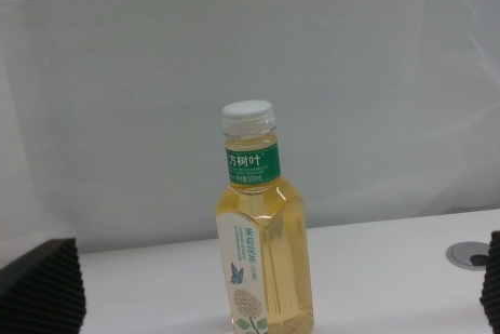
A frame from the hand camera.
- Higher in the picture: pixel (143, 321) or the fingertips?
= The fingertips.
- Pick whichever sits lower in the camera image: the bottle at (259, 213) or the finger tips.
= The finger tips.
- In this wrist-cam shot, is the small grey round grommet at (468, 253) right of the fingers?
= Yes.
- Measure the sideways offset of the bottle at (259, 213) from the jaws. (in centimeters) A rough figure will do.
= 1 left
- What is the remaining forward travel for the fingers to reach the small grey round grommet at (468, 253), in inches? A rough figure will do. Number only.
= 13
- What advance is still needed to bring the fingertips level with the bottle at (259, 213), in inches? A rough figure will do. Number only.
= 8
